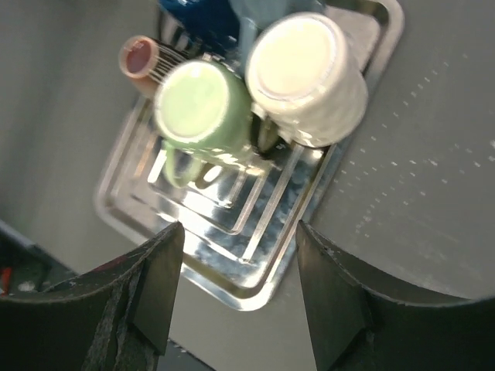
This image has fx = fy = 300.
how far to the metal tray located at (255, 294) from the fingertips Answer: It measures 18.4 centimetres.
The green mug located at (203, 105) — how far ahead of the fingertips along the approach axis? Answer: It's 13.7 centimetres.
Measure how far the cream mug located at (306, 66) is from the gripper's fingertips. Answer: approx 14.3 centimetres
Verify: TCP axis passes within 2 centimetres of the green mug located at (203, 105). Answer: no
